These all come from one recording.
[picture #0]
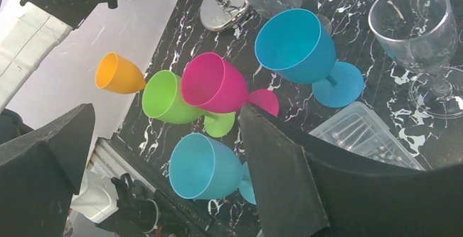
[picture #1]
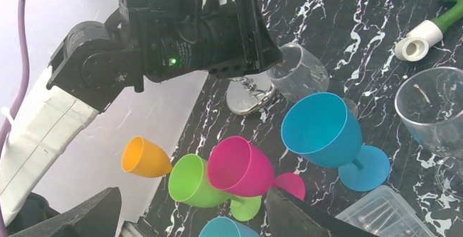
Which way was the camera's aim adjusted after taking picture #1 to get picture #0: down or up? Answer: down
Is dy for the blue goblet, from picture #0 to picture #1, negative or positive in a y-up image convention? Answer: negative
